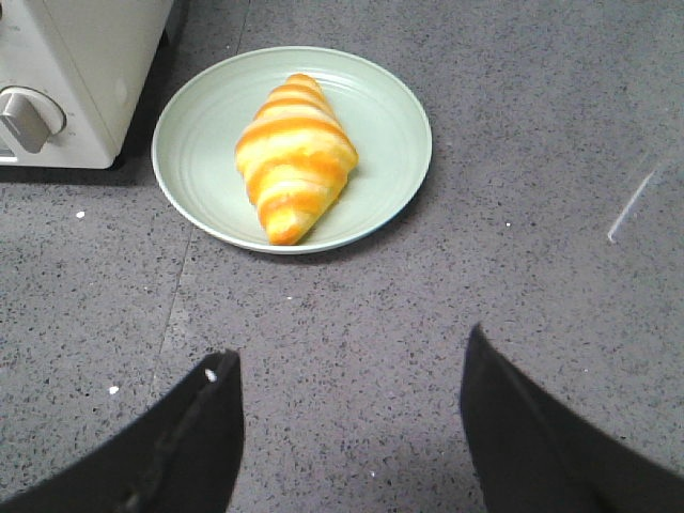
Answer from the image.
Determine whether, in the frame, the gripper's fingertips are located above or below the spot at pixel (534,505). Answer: above
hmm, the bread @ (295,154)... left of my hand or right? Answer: left
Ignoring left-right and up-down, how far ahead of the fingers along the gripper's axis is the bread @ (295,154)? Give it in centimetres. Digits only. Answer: 23.7
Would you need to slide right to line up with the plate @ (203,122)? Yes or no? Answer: no
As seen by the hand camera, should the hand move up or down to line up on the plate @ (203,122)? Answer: up
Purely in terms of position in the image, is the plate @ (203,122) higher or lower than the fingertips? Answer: higher
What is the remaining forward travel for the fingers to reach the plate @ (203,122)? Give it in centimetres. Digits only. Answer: 31.1
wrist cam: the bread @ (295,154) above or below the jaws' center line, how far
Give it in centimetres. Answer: 0.7 up
